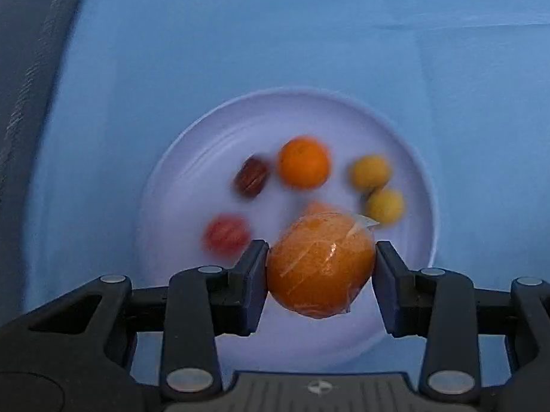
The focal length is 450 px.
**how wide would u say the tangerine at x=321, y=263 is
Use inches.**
1.2 inches

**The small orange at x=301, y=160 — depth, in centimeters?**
30.2 centimeters

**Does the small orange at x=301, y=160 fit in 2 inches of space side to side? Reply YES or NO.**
YES

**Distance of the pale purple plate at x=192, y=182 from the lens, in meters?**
0.314 meters

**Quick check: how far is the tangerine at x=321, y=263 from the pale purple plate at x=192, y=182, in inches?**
8.2 inches

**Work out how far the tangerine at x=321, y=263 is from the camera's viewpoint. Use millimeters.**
130 millimeters

